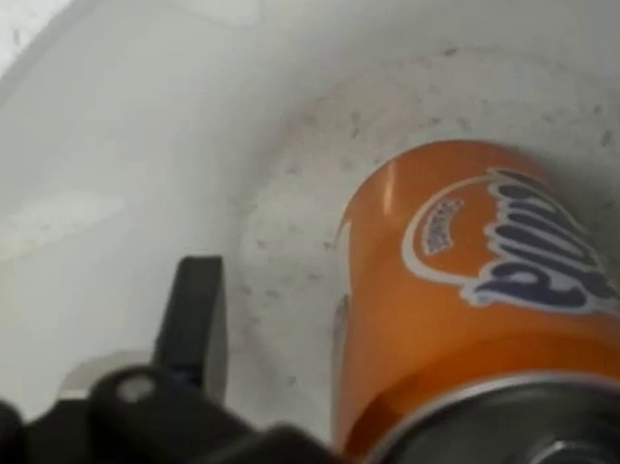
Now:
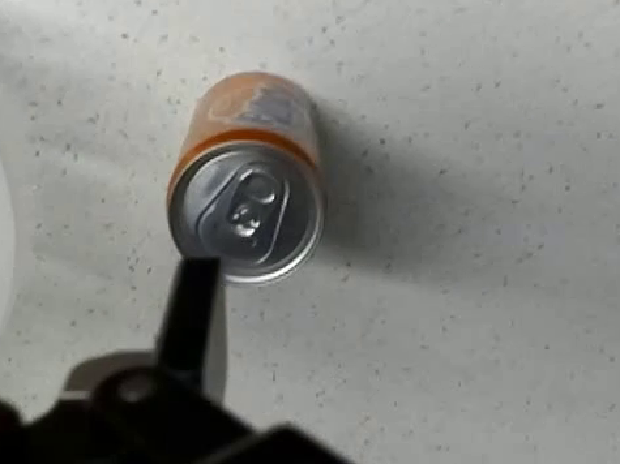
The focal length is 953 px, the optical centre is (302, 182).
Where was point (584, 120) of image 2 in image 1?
out of view
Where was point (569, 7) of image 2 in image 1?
out of view
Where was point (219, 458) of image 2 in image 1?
on the gripper
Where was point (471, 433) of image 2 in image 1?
out of view
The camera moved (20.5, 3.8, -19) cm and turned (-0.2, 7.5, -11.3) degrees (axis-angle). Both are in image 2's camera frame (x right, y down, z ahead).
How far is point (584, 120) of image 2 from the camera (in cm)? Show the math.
In image 1: out of view, so can't triangulate
Depth by eye ~ 42.5 cm
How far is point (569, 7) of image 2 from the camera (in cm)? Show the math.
In image 1: out of view, so can't triangulate
Depth by eye ~ 40.8 cm
